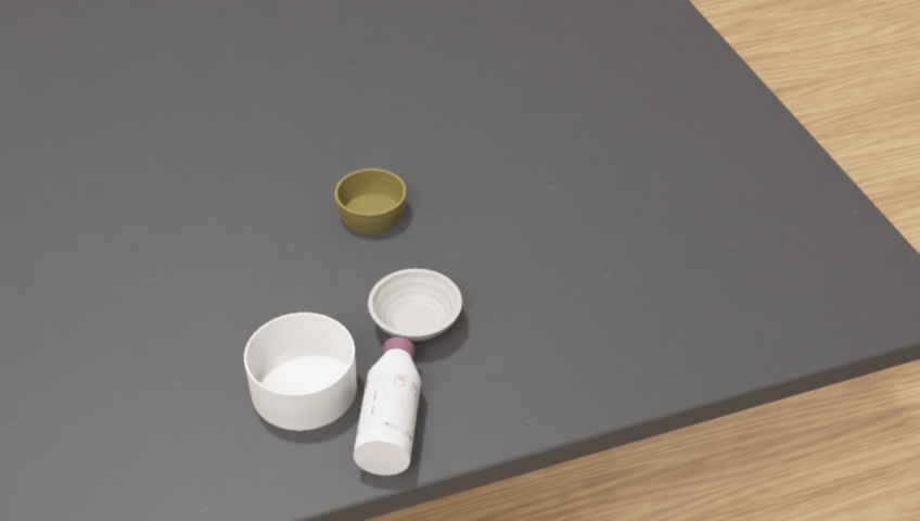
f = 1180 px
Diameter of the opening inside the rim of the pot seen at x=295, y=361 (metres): 0.10
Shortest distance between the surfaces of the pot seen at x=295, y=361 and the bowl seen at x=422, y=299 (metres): 0.04
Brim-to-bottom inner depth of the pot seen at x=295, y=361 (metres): 0.05
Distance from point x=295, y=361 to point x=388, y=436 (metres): 0.17
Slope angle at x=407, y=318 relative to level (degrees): 0
